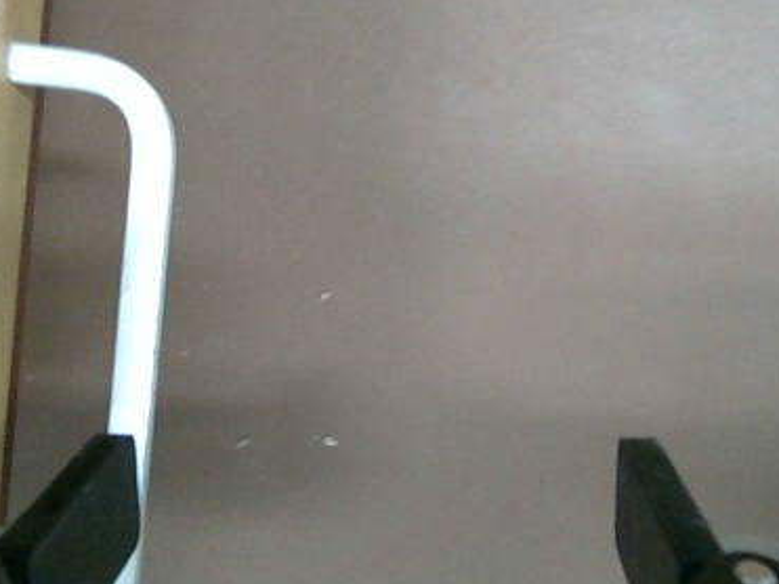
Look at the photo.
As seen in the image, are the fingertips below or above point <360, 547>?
Above.

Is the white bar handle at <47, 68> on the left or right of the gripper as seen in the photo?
Left.

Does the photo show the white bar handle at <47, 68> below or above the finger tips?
Above.

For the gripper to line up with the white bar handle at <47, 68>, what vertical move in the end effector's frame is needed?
Up by 8 centimeters.

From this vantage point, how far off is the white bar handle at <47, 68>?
Around 15 centimeters.

